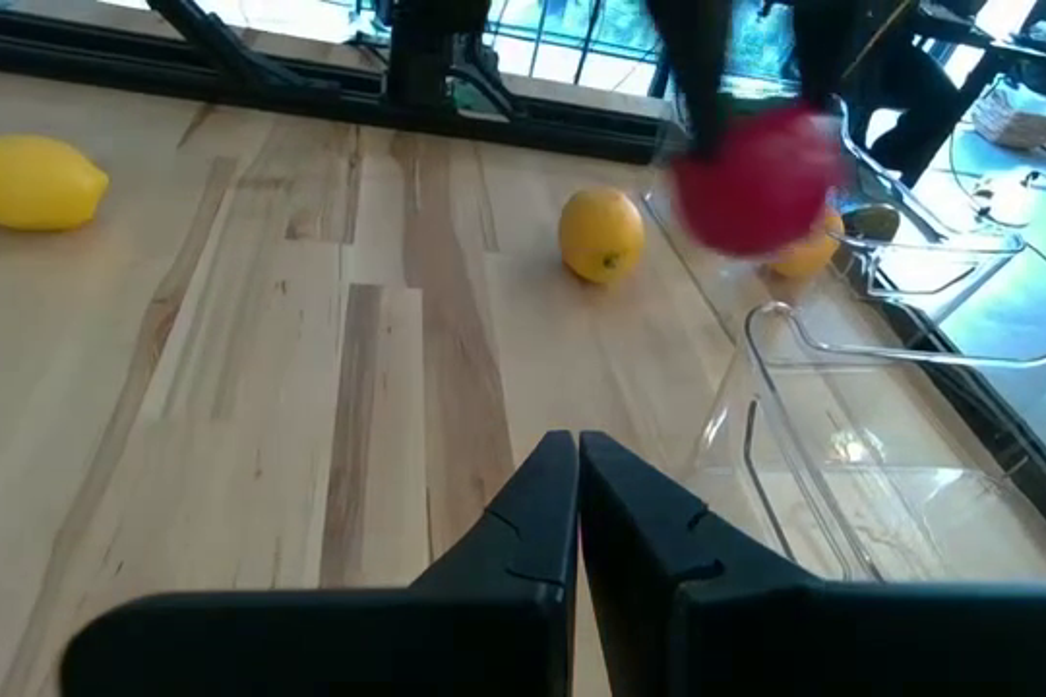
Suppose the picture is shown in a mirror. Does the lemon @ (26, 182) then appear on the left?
no
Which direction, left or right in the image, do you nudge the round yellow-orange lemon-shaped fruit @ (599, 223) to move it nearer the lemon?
left
